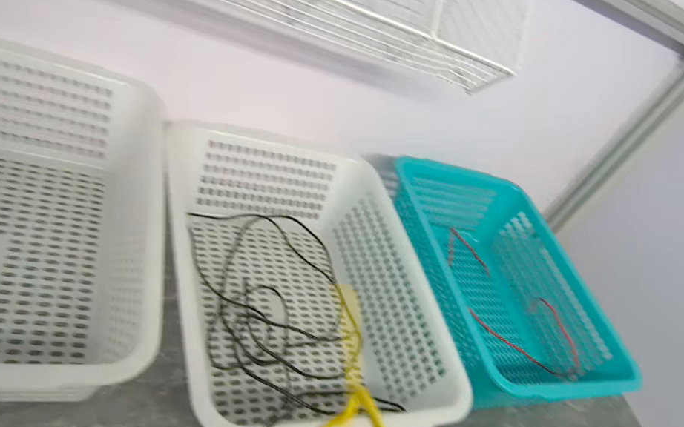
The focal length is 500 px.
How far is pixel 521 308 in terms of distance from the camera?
0.759 m

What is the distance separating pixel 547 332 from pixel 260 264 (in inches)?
16.86

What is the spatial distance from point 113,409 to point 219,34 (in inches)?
15.45

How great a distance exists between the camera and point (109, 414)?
0.415m

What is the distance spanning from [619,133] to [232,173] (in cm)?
66.6

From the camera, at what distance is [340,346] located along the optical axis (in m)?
0.563

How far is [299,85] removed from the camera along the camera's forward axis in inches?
26.06

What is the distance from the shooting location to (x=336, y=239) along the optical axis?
0.667 metres

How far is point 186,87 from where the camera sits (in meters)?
0.621

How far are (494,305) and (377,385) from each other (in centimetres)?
28.8

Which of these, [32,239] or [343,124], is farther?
[343,124]

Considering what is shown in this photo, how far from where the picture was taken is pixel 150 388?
44.4cm

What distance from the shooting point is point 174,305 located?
20.28 inches

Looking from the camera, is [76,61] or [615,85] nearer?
[76,61]

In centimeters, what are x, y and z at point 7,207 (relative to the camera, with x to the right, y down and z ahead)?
(-33.4, -0.4, 50.4)

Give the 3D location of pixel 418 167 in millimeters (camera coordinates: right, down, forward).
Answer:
(110, -57, 725)

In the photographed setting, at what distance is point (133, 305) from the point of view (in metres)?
0.399

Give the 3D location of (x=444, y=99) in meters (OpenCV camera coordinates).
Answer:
(0.148, -0.148, 0.737)

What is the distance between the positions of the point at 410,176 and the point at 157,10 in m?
0.374

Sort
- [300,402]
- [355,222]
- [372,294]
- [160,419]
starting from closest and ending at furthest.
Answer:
[160,419] < [300,402] < [372,294] < [355,222]

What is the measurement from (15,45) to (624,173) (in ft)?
2.929

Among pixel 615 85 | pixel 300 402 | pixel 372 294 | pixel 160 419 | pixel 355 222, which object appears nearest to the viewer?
pixel 160 419

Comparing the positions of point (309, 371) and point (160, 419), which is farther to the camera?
point (309, 371)
